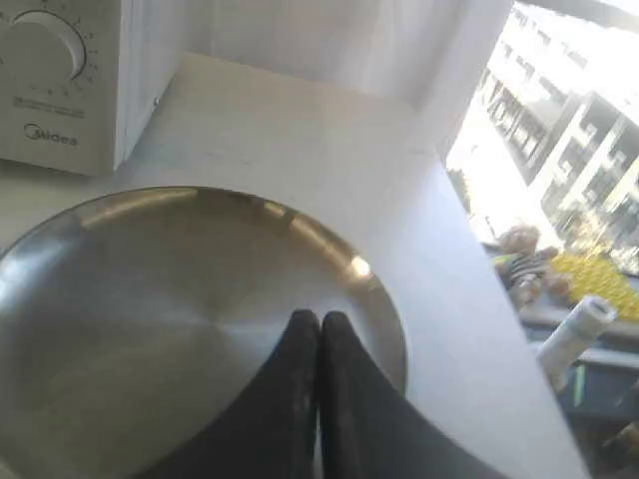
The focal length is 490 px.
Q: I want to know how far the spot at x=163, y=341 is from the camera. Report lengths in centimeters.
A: 29.4 centimeters.
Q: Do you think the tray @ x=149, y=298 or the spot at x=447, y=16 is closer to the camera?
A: The tray @ x=149, y=298.
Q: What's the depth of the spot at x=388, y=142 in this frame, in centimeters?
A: 66.5 centimeters.
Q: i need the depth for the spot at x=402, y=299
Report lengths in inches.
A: 15.8 inches.
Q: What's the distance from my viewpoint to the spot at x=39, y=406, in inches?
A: 9.5 inches.
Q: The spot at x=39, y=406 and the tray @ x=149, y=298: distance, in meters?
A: 0.088 meters.
